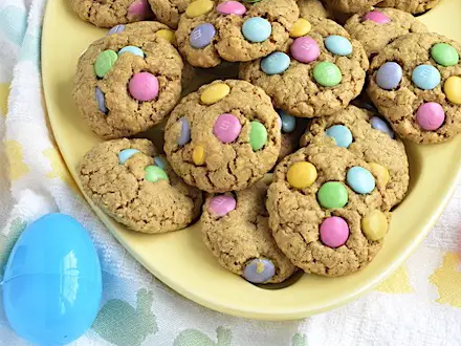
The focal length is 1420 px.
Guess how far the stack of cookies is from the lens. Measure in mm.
669
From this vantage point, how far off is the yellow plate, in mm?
652
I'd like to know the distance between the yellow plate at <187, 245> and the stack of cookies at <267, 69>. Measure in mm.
90
